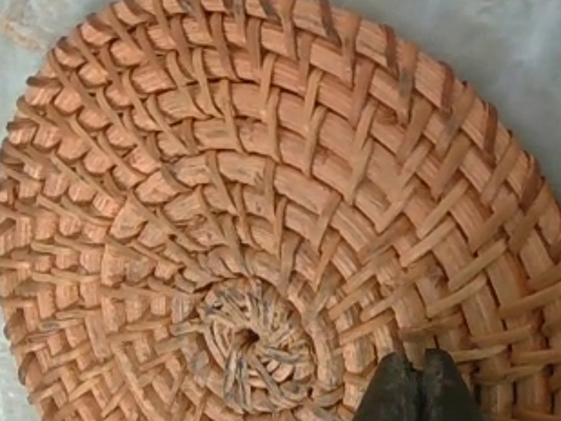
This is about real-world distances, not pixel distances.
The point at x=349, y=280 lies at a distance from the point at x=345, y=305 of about 0.4 centimetres.
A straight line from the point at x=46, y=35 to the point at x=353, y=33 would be 6.0 centimetres long.
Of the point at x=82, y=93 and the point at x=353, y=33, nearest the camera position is the point at x=353, y=33.
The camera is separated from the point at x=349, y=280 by 10.1 centimetres.
